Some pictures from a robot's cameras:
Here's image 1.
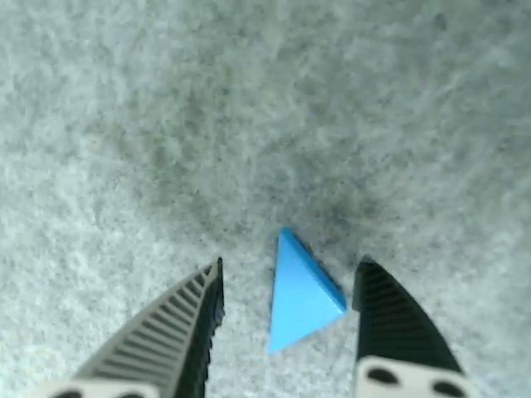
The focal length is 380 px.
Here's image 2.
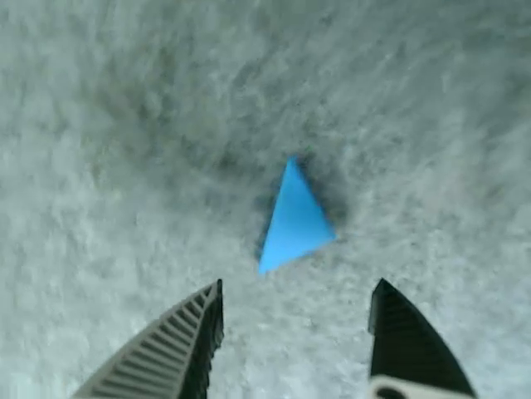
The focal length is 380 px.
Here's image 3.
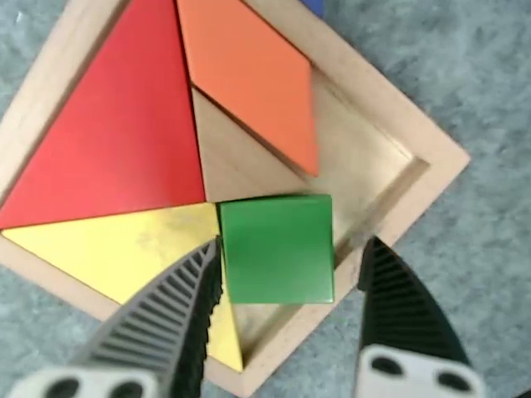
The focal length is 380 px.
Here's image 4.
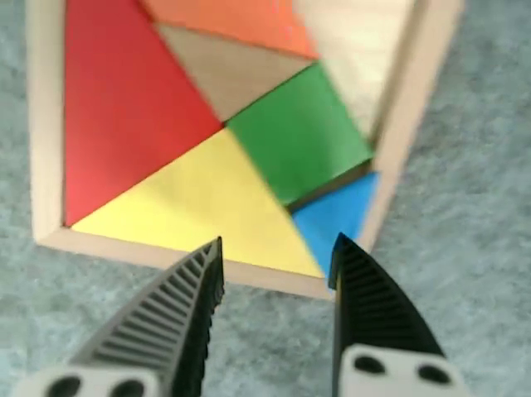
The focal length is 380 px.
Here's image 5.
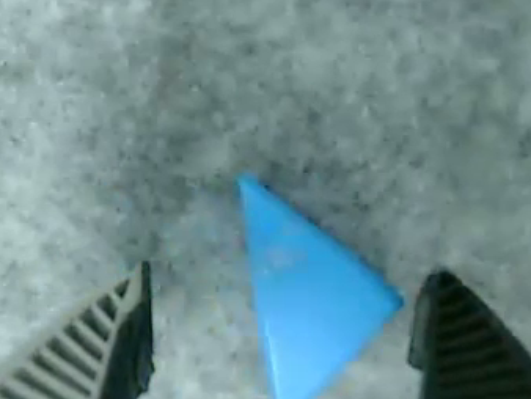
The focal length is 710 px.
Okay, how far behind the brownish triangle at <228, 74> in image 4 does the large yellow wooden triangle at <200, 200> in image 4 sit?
0.8 inches
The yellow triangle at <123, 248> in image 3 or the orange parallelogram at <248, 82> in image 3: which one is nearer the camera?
The orange parallelogram
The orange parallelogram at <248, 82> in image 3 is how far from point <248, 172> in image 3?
1.0 inches
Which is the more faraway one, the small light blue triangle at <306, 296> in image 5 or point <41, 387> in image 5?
The small light blue triangle at <306, 296> in image 5
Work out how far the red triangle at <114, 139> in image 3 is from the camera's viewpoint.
4.2 inches
